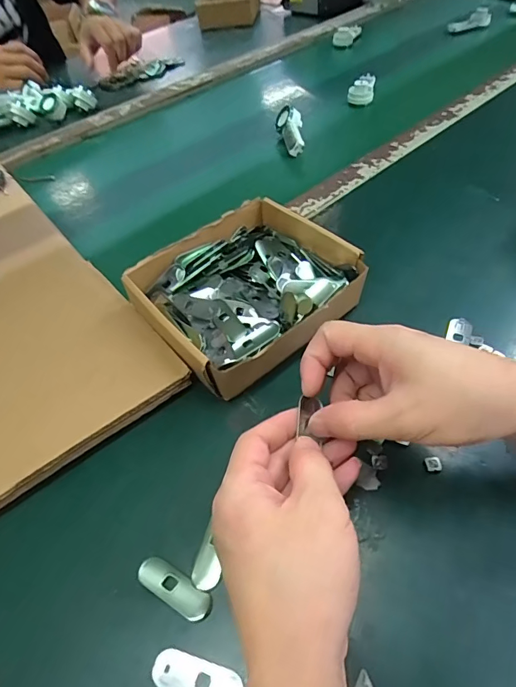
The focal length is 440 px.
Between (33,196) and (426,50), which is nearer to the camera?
(33,196)

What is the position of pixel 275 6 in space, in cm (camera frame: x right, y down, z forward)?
(4.0, -76.7, 100.2)

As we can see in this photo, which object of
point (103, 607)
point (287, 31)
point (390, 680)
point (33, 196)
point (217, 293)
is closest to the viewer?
point (390, 680)

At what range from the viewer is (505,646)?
0.237 meters

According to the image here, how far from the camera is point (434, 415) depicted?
9.05 inches

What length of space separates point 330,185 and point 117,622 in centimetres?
48.2

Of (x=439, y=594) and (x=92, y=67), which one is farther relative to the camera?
(x=92, y=67)

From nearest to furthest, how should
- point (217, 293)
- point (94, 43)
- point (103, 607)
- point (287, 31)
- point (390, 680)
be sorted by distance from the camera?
point (390, 680), point (103, 607), point (217, 293), point (94, 43), point (287, 31)

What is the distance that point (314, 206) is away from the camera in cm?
51.3

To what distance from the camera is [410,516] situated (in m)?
0.287

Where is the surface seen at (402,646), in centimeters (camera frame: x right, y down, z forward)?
(7.9, 16.6, 24.1)

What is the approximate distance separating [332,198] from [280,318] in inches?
8.71

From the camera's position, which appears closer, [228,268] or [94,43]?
[228,268]

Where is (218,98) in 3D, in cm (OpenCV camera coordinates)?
(-6.8, -41.8, 75.0)

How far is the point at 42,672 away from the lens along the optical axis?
0.808 ft

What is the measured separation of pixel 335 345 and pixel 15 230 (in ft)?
1.411

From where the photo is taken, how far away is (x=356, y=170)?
55.3 centimetres

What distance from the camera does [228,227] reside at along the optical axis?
427 mm

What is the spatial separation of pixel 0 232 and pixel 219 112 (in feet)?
1.397

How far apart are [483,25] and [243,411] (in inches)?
39.12

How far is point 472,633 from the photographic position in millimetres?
242

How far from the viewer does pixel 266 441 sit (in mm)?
252

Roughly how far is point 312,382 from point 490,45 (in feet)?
3.164
